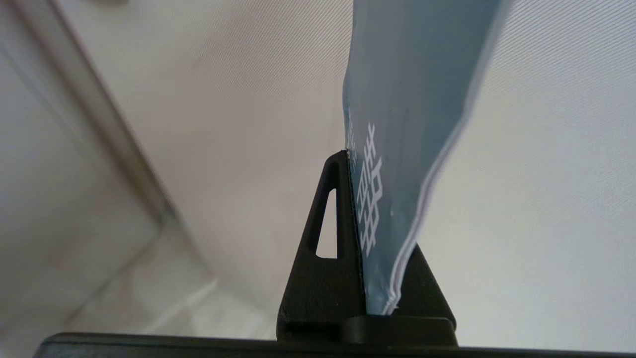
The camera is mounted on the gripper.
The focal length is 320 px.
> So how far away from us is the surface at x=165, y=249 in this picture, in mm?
Roughly 1008mm.
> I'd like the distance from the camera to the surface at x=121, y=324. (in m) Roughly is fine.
Roughly 0.90m.
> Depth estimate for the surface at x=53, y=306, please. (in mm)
Roughly 808mm.
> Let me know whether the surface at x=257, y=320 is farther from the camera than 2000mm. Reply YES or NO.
NO.
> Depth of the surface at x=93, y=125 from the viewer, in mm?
Roughly 699mm.
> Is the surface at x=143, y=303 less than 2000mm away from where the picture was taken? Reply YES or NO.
YES.
